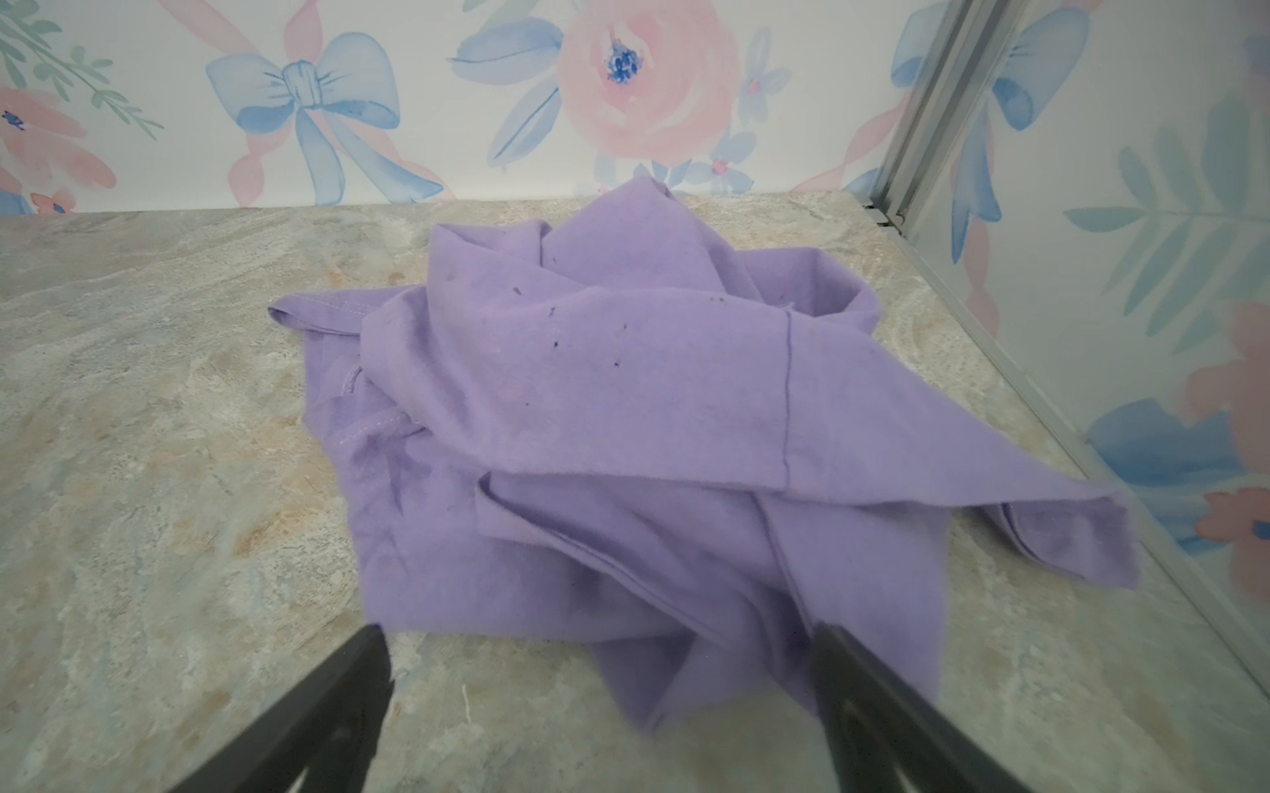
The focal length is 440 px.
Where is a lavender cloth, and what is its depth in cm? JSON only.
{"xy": [645, 464], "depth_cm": 13.5}
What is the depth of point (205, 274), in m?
0.319
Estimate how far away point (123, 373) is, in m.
0.258
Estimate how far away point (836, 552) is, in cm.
12.7
